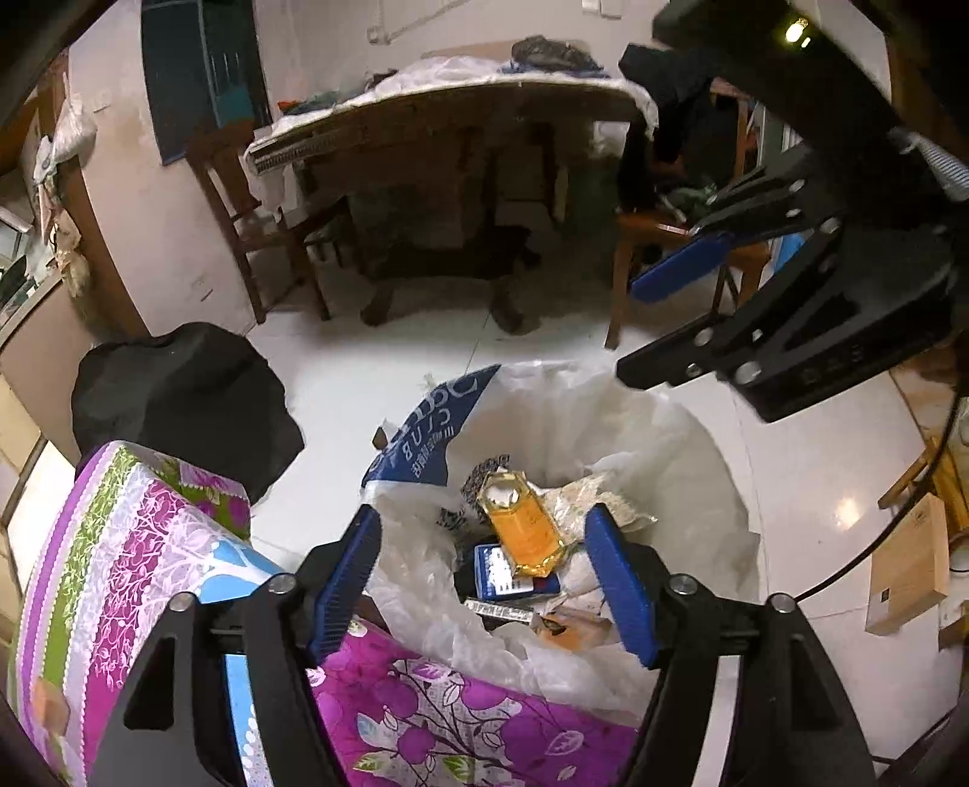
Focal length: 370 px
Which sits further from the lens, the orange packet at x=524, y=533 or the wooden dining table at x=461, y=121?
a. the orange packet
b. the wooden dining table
b. the wooden dining table
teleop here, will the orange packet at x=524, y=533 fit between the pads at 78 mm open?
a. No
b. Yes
b. Yes
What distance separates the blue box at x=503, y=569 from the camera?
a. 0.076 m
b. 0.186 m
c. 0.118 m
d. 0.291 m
d. 0.291 m
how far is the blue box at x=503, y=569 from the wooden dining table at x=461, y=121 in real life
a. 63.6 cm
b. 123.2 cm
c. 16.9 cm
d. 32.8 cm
a. 63.6 cm
